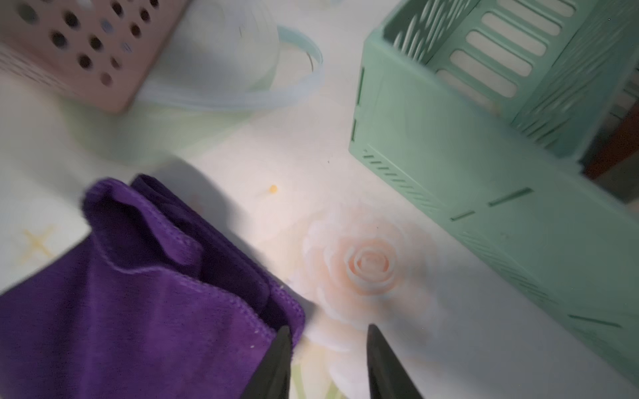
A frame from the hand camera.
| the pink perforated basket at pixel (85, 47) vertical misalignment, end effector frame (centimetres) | 11 up |
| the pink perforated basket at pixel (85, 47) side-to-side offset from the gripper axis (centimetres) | 16 to the left |
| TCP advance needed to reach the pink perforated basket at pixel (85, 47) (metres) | 0.11 |
